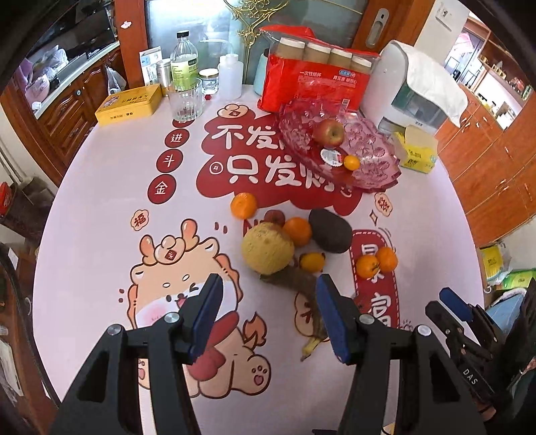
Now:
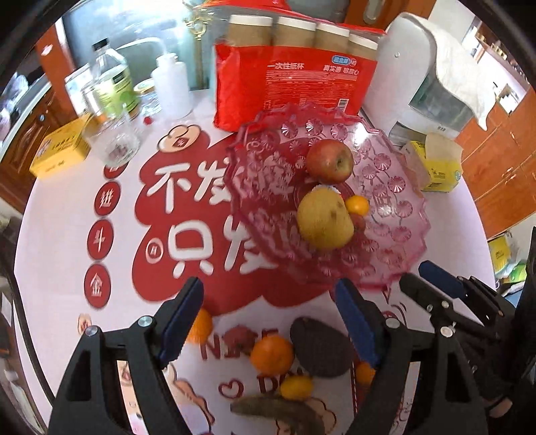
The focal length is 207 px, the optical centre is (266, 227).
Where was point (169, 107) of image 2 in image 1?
[226, 90]
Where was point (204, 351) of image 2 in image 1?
[245, 228]
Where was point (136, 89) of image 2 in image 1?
[201, 73]
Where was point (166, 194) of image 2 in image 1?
[226, 139]
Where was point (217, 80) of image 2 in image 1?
[266, 78]
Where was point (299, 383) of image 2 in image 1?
[315, 255]
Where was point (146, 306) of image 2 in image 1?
[206, 199]
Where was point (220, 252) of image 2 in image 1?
[262, 173]
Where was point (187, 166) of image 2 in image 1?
[240, 127]
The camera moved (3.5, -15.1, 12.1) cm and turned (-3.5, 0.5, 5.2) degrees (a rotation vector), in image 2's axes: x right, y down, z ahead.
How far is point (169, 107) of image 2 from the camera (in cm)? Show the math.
Same point in image 1: (226, 90)
Lens distortion: too large to triangulate
Estimated depth ≈ 29.4 cm
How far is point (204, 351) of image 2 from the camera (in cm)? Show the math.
Same point in image 1: (245, 228)
Lens distortion: too large to triangulate
Estimated depth ≈ 19.5 cm
